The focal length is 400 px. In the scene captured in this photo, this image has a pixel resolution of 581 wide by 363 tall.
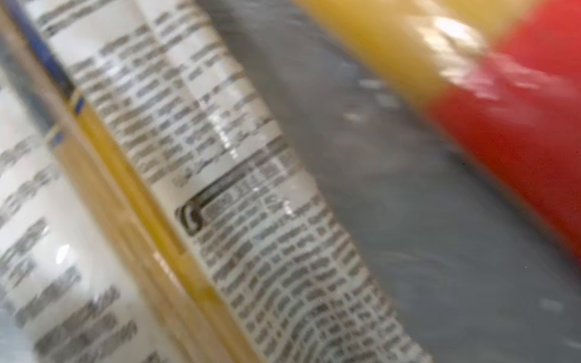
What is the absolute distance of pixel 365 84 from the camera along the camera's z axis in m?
0.126

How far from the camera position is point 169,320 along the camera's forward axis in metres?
0.077

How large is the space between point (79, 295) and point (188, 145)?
0.038 metres

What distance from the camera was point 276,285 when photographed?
0.091 metres

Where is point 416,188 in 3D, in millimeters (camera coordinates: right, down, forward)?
(33, 2, 128)

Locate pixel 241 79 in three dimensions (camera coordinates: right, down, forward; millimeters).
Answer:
(-13, -24, 102)

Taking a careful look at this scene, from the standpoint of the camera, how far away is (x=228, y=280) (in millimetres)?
84

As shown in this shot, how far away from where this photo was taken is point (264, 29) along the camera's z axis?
12.1 centimetres

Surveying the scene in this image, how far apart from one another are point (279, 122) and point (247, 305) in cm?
5.4

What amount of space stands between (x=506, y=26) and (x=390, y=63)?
0.024 m

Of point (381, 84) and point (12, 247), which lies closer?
point (12, 247)

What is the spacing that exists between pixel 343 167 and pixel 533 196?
0.045 metres

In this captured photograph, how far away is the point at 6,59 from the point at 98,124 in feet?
0.079

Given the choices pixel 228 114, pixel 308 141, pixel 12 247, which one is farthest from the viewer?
pixel 308 141

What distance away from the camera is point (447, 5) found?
0.107m

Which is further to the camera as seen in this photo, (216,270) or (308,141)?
(308,141)

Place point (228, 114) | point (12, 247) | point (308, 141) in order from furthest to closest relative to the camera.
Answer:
point (308, 141) > point (228, 114) > point (12, 247)

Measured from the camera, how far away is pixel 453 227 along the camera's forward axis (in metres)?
0.129

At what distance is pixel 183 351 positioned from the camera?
76mm

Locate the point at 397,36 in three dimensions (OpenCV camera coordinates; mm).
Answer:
(25, -34, 112)

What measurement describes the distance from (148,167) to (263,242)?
3.0cm

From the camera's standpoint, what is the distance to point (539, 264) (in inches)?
5.25
